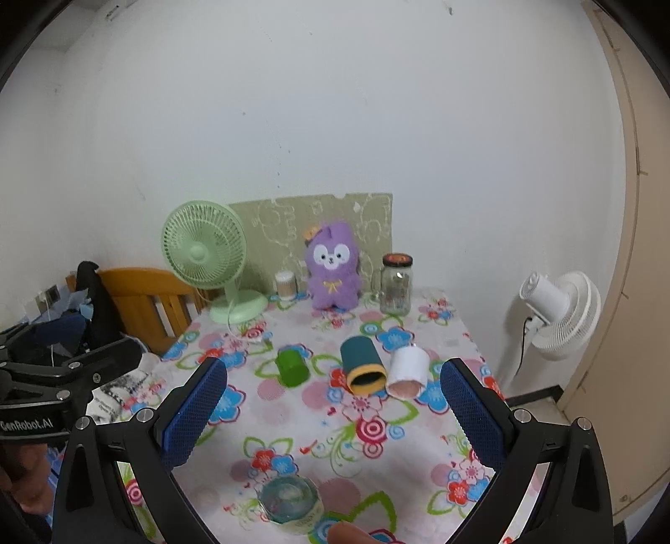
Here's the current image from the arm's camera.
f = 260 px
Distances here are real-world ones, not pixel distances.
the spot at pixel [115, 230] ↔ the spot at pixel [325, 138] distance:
84 centimeters
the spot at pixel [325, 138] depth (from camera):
59 centimeters
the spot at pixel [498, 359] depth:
85 centimeters
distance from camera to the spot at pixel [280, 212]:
68 centimeters
